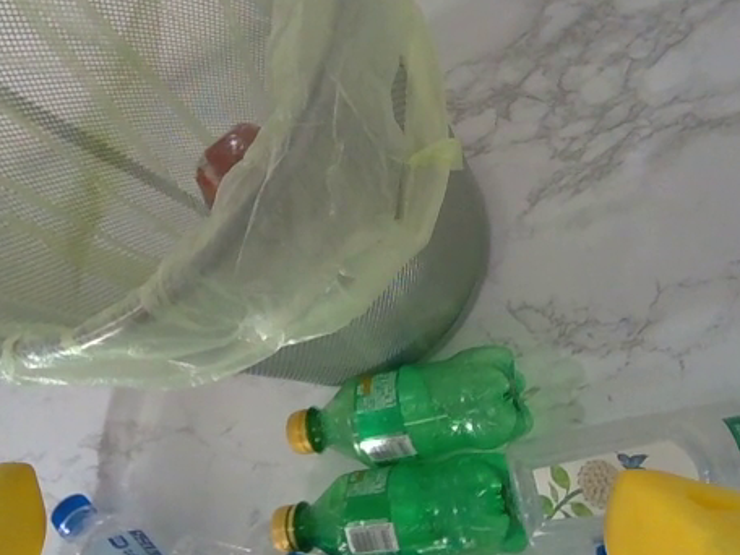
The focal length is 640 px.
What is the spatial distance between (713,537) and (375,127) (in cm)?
14.4

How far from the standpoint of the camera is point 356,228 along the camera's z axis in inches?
7.90

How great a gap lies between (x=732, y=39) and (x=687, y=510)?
0.452 meters

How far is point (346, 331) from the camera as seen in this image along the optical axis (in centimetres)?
34.0

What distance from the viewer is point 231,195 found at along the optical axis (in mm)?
192

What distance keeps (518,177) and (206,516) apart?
13.92 inches

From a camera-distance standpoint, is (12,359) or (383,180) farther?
(12,359)

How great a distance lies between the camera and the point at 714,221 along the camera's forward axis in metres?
0.411

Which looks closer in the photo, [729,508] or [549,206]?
[729,508]

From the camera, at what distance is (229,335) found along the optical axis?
23.6 cm

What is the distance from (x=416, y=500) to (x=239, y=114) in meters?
0.299

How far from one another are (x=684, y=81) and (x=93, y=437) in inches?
21.98

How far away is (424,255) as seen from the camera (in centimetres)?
34.9

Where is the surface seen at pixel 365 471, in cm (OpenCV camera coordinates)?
(-0.3, 12.3, 41.2)

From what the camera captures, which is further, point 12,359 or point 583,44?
point 583,44

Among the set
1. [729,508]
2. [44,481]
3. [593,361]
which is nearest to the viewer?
[729,508]

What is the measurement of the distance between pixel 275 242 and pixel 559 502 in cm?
23.7

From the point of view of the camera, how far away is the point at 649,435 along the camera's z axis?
0.341 m

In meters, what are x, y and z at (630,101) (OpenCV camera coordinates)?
(0.181, -0.123, 0.454)

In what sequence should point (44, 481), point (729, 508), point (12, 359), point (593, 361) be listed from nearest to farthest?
1. point (729, 508)
2. point (12, 359)
3. point (593, 361)
4. point (44, 481)

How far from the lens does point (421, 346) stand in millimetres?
427

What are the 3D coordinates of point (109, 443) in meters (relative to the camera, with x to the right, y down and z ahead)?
(-0.234, 0.149, 0.561)

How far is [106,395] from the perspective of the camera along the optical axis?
579 mm
